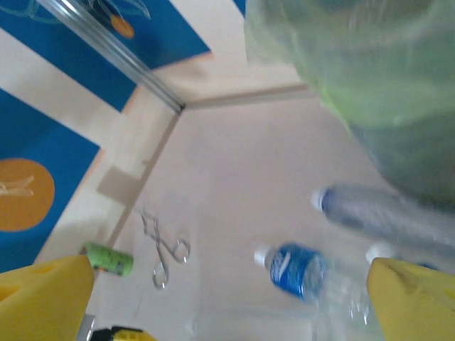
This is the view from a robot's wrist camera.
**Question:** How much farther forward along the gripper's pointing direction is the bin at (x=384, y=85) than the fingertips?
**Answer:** I'd say 9.6 centimeters.

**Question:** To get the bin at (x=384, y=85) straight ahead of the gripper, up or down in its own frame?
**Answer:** In the gripper's own frame, the vertical direction toward the bin at (x=384, y=85) is up.

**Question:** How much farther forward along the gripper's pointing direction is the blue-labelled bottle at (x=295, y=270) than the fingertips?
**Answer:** I'd say 17.5 centimeters.

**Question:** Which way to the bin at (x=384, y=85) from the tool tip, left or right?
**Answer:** Easy: right.

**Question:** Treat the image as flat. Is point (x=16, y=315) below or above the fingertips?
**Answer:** Point (x=16, y=315) appears below the fingertips in the image.

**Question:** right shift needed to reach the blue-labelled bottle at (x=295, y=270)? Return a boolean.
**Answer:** True

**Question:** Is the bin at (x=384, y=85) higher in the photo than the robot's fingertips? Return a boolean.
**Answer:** True.

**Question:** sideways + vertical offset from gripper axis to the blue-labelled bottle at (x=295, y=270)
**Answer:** Move the gripper 7.9 centimeters to the right and 18.3 centimeters down.

